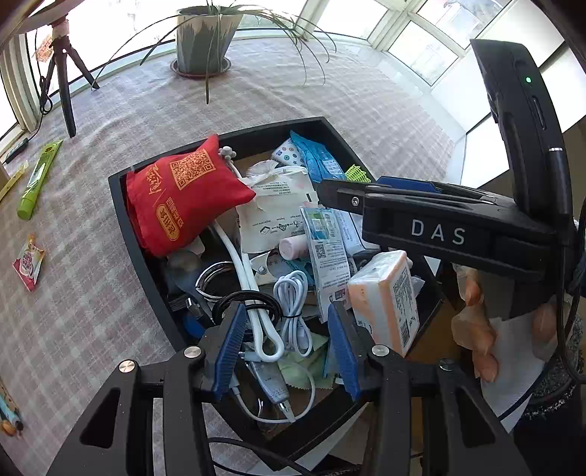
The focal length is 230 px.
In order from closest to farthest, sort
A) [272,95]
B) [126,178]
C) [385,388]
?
[385,388] → [126,178] → [272,95]

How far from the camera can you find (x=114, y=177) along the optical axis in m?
0.186

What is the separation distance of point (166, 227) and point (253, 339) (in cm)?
11.8

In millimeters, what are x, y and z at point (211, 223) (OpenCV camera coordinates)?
(-71, -13, 195)

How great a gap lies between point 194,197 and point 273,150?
0.536 feet

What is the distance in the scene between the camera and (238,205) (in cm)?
19.8

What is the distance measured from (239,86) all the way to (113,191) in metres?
0.317

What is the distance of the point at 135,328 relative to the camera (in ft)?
0.586

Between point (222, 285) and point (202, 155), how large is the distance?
0.382 ft

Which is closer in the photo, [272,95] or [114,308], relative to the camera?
[114,308]

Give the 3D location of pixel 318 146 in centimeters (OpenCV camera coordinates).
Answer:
(3.6, -12.8, 30.2)

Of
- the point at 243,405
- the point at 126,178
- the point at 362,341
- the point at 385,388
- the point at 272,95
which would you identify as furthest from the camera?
the point at 272,95

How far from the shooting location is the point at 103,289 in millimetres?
179

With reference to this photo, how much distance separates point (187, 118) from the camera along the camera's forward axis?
0.296 metres

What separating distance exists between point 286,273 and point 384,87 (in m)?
0.758

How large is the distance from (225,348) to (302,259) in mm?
131

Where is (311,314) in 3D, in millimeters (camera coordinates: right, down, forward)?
(17, 68, 199)

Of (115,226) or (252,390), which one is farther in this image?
(115,226)

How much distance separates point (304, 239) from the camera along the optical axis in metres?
0.203

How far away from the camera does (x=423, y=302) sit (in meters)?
0.272

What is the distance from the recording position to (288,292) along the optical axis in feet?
0.599

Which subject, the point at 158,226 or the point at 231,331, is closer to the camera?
the point at 231,331

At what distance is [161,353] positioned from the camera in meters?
0.180
